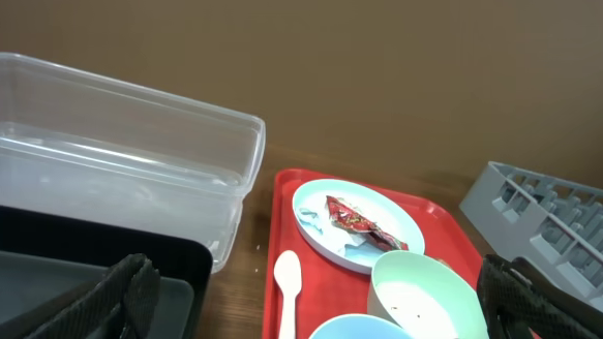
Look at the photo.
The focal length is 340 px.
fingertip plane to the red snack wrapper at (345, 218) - 26.0 centimeters
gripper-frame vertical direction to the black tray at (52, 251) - down
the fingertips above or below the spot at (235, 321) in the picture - above
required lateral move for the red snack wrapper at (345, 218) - right
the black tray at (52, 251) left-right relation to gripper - left
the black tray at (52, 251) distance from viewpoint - 28.0 centimeters
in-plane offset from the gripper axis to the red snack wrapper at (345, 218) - 3.4 centimeters to the right and 17.7 centimeters down
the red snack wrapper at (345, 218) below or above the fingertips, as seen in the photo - above
